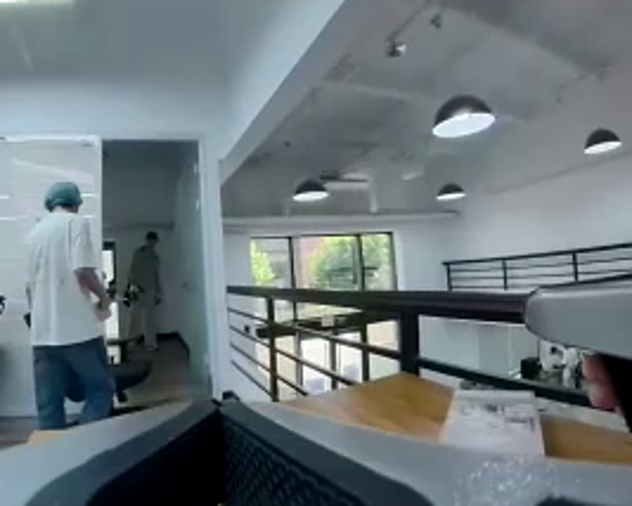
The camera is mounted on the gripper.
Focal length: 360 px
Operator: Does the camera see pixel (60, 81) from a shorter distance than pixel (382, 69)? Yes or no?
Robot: yes
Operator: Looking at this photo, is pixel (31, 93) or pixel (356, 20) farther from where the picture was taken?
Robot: pixel (31, 93)
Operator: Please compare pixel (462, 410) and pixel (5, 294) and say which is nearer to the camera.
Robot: pixel (462, 410)
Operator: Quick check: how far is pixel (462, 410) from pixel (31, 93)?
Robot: 11.5 ft
